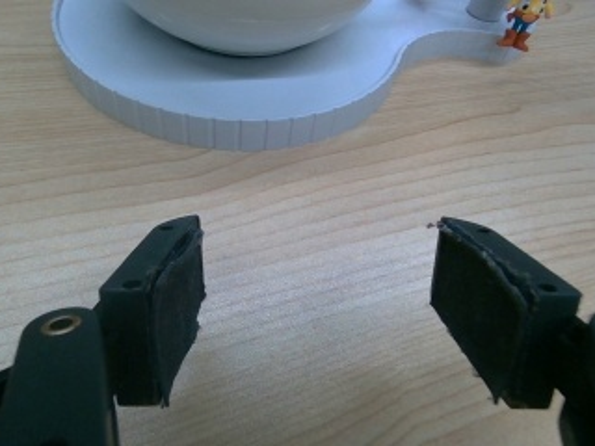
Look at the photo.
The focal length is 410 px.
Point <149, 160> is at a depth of 153 mm.
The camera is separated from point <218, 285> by 128 mm.
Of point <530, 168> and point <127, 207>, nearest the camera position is point <127, 207>.
